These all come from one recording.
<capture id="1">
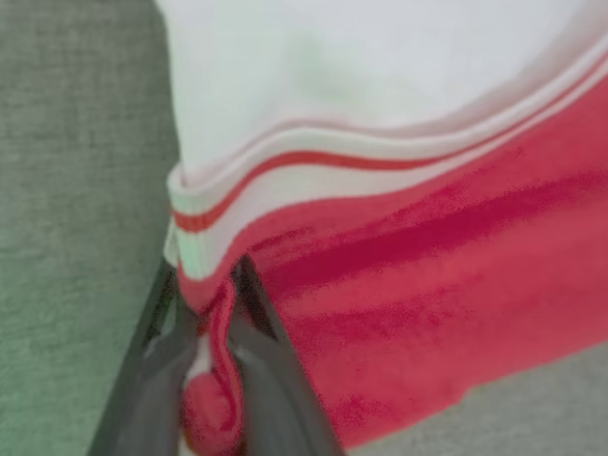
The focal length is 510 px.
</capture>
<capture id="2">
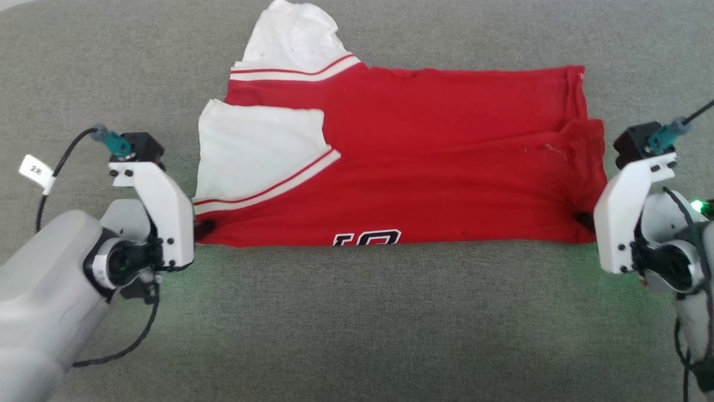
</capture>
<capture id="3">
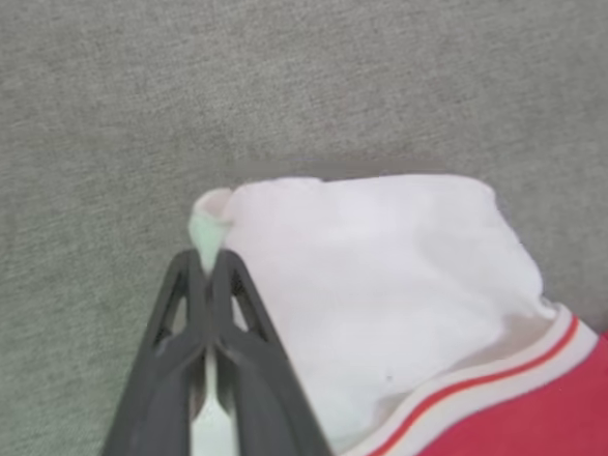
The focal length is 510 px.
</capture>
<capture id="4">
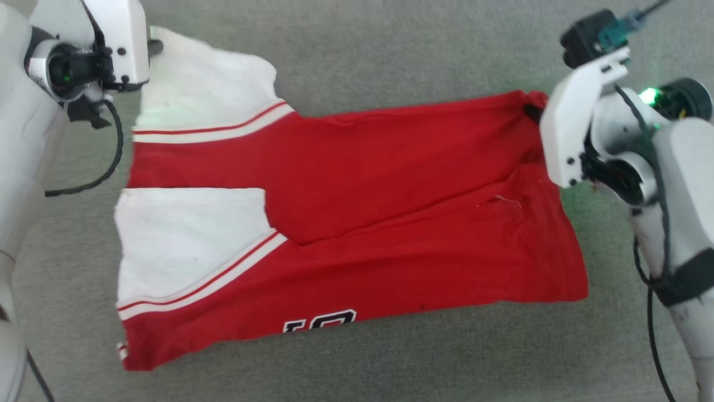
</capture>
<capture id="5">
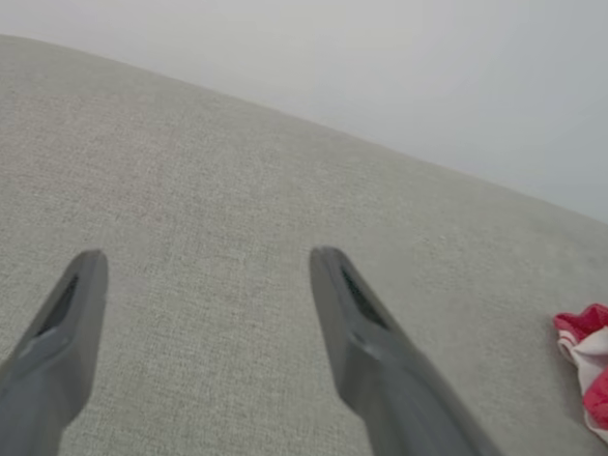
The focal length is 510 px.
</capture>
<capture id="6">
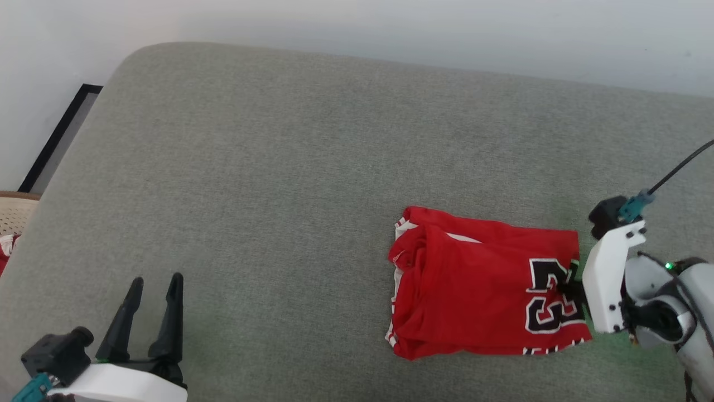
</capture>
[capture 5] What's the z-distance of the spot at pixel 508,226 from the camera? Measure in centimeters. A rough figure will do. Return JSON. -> {"result_cm": 40}
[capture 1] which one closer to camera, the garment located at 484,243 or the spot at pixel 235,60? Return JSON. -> {"result": "spot at pixel 235,60"}
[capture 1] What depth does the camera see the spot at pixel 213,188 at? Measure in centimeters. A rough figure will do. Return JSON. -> {"result_cm": 9}
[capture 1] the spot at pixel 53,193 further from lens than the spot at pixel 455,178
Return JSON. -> {"result": false}
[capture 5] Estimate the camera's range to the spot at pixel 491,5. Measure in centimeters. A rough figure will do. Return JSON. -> {"result_cm": 59}
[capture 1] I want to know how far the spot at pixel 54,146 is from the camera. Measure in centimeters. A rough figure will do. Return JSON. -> {"result_cm": 8}
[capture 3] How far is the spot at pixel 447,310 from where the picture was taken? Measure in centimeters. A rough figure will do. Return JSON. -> {"result_cm": 16}
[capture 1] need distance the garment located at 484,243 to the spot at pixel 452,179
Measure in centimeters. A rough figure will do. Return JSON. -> {"result_cm": 2}
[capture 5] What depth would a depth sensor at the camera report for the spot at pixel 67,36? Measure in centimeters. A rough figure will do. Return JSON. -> {"result_cm": 55}
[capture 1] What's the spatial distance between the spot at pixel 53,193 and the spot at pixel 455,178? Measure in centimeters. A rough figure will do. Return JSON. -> {"result_cm": 8}
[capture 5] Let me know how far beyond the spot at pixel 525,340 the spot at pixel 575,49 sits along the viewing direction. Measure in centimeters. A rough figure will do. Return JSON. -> {"result_cm": 33}
